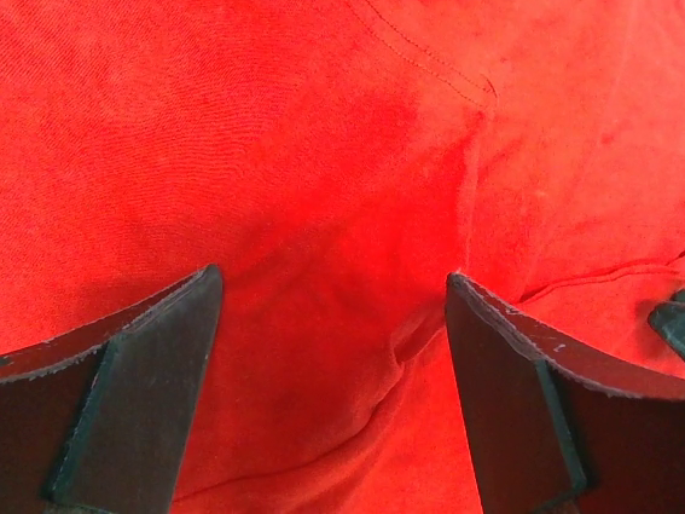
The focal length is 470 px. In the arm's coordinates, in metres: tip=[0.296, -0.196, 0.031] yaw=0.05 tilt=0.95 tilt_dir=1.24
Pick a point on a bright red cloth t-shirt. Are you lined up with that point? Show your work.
Bright red cloth t-shirt: at (267, 115)
Where the gripper would land if it went straight down: (312, 277)
Error right in the picture ≈ -0.017 m
Error up in the picture ≈ 0.052 m
Picture right, in the arm's axes = (cos(yaw), sin(yaw)) = (cos(0.05), sin(0.05)) = (0.999, 0.050)
Picture up, in the arm's axes = (-sin(yaw), cos(yaw)) = (-0.050, 0.999)
Move = error right × picture right + error up × picture up = -0.017 × (0.999, 0.050) + 0.052 × (-0.050, 0.999) = (-0.020, 0.051) m
New position = tip + move = (0.296, -0.196) + (-0.020, 0.051) = (0.276, -0.145) m
Length of the move = √((-0.020)² + 0.051²) = 0.055 m
Lined up (within 0.02 m)? 0.055 ≥ 0.02, so no
